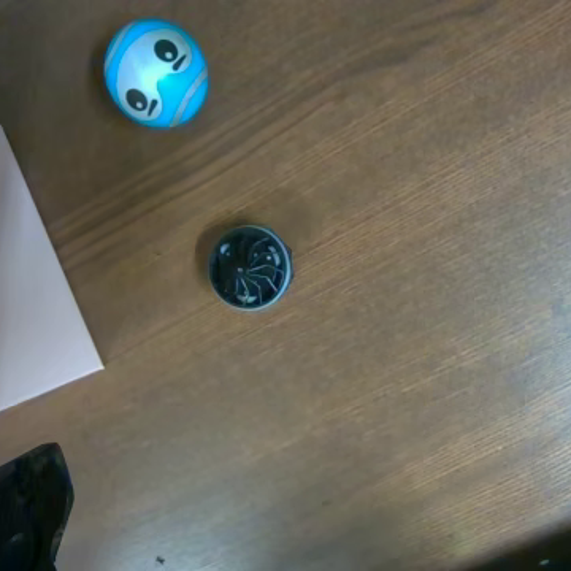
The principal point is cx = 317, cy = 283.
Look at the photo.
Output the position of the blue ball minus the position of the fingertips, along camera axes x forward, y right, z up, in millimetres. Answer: 188, -90, 152
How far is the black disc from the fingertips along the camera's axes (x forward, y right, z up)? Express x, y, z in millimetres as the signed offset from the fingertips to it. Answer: 222, -41, 46
